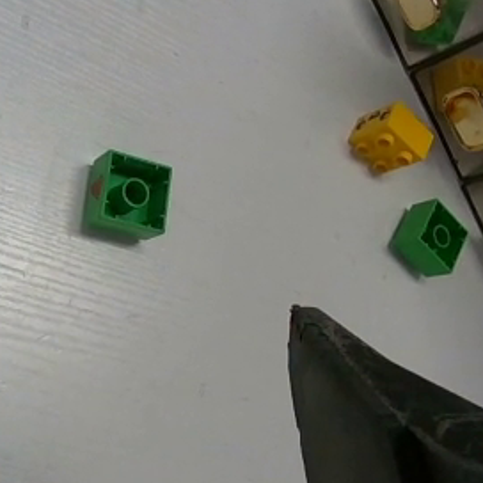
1. Turn this picture through a half turn: is the small green brick at column 430, row 237 then on the left or right of it?
Left
2. If a pan meant to centre the yellow brick at column 391, row 139 went the wrong way, which edge of the view would the yellow brick at column 391, row 139 drift toward, left or right?
Right
3. Starting from the middle of the photo, should the arm slide left or right to avoid the small green brick at column 430, row 237?
Left
